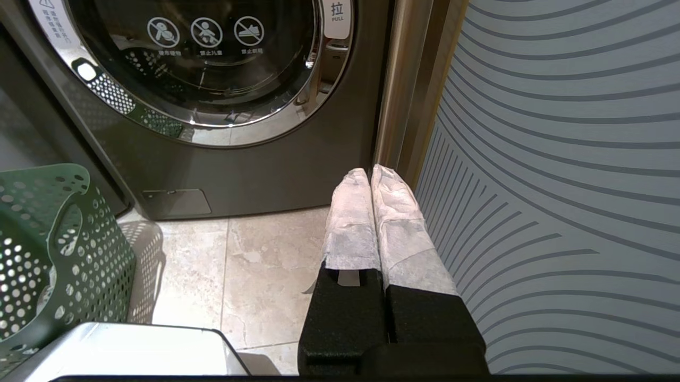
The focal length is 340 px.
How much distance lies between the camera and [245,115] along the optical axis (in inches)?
29.64

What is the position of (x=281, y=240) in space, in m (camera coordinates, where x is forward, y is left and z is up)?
(1.001, 0.172, -0.140)

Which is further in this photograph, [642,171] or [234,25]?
[234,25]

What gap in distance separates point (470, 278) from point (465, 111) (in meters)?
0.16

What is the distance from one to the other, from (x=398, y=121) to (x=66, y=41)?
0.64 metres

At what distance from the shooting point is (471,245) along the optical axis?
32.9 centimetres

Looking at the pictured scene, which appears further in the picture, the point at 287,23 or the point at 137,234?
the point at 137,234

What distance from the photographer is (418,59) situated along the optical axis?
25.9 cm

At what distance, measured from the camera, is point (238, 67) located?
2.226 feet

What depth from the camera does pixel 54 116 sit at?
0.75 m

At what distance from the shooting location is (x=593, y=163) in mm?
175

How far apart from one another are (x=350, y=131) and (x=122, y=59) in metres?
0.50

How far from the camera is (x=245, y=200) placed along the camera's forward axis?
97.9 cm

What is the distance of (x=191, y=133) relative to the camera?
76.4 centimetres

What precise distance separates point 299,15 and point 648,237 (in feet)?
2.03

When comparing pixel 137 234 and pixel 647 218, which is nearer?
pixel 647 218

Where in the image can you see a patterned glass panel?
[558,158]

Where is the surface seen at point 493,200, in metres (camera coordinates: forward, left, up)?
(0.281, -0.126, -0.007)
